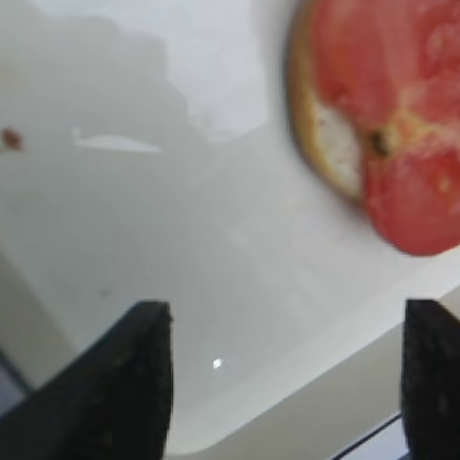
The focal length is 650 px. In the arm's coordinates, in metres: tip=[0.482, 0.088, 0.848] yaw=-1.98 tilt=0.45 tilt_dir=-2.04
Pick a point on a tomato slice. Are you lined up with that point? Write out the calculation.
Tomato slice: pixel (423, 31)
Going straight down, the gripper lands at: (176, 211)
Offset right in the image ≈ 0.057 m
Offset up in the image ≈ 0.048 m
Image right, in the arm's axes = (cos(yaw), sin(yaw)) = (cos(-1.98), sin(-1.98)) = (-0.398, -0.917)
Image up, in the arm's axes = (-sin(yaw), cos(yaw)) = (0.917, -0.398)
Move = offset right · image right + offset up · image up = 0.057 · (-0.398, -0.917) + 0.048 · (0.917, -0.398) = (0.021, -0.071) m
New position = tip + move = (0.482, 0.088) + (0.021, -0.071) = (0.503, 0.017) m
Distance to move = √(0.021² + (-0.071)²) = 0.074 m
Lined up (within 0.02 m)? 0.074 ≥ 0.02, so no
